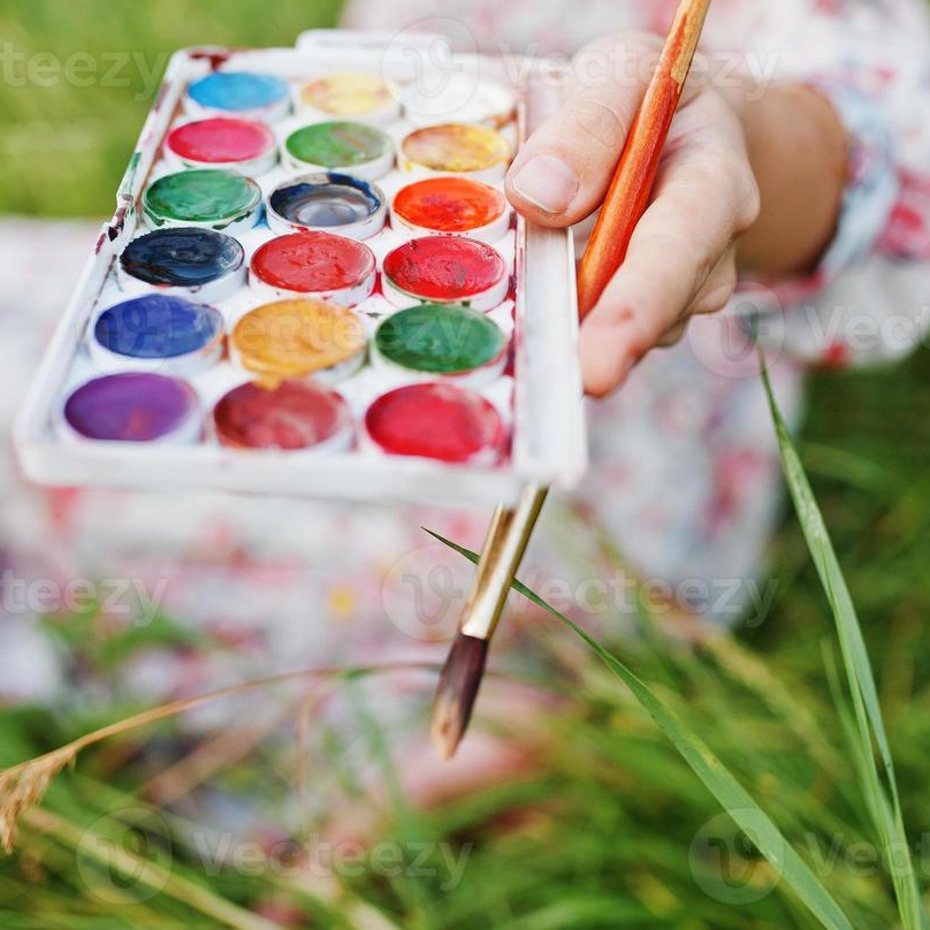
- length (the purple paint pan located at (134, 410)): 1.0 in
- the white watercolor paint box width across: 3.7 in
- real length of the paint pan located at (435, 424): 1.0 in
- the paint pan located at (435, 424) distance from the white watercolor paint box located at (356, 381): 1.0 in
